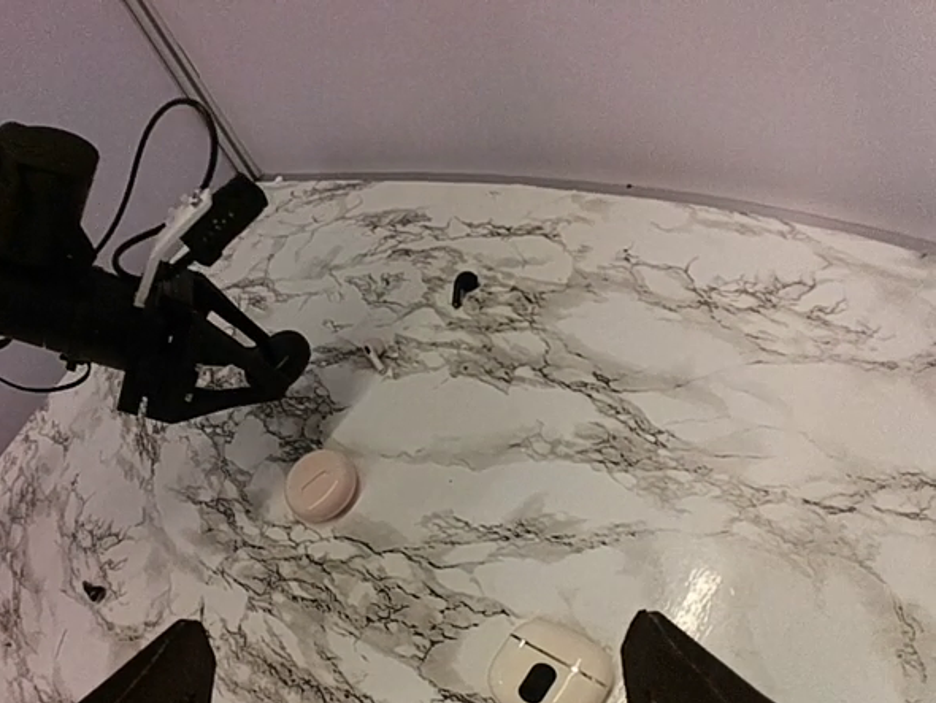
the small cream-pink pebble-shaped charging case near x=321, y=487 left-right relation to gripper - left
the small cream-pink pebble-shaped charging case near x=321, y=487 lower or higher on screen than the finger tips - higher
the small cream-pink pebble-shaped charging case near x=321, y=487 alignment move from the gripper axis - 0.058 m left; 0.119 m down
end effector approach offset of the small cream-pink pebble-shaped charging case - 0.207 m
